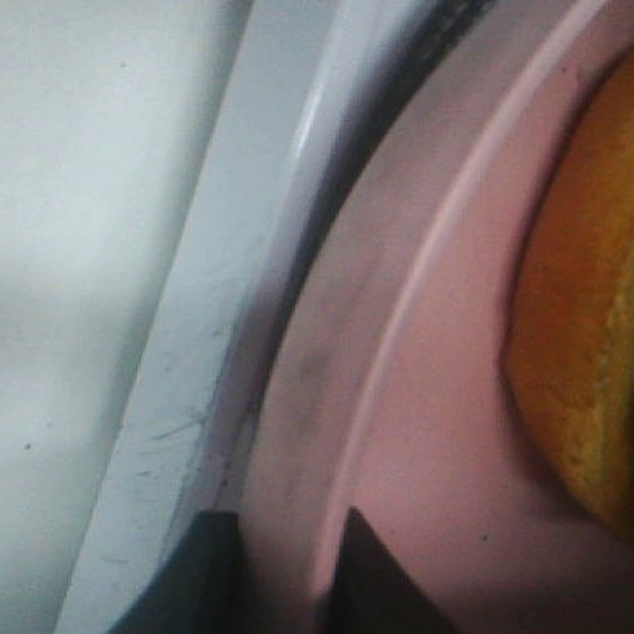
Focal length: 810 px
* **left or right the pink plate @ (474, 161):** right
